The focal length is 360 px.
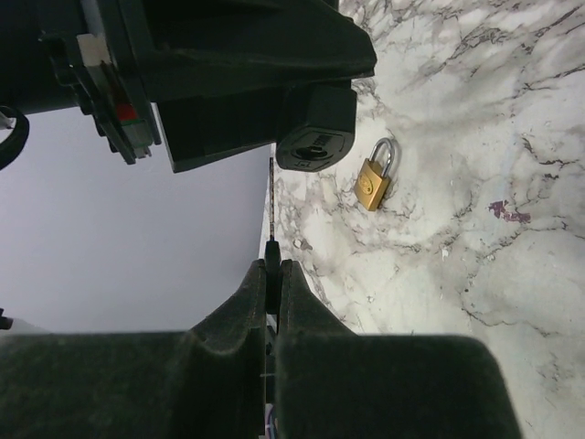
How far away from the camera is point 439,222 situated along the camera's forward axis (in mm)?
233

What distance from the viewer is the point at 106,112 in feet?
0.366

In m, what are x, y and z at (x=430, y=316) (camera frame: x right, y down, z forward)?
(0.089, 0.062, 0.235)

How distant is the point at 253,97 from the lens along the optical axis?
0.575 ft

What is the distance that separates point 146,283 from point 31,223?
22.0 centimetres

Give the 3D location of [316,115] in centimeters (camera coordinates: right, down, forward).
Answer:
(0.7, -3.7, 12.5)

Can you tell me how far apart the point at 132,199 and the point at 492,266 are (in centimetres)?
62.4

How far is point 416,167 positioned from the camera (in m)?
0.260

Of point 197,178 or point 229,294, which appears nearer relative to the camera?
point 197,178

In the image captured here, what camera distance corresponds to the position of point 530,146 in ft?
0.577

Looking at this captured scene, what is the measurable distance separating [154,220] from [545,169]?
0.641m

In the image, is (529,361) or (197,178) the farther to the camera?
(197,178)

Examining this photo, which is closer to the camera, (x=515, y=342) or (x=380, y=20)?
(x=515, y=342)

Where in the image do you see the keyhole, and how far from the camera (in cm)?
(315, 150), 14.7 cm

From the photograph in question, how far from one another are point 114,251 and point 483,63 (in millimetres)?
659

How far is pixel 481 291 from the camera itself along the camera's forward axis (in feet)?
0.649

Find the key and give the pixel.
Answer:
(271,201)

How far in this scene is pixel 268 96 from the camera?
177 millimetres

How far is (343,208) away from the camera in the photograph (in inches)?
14.48
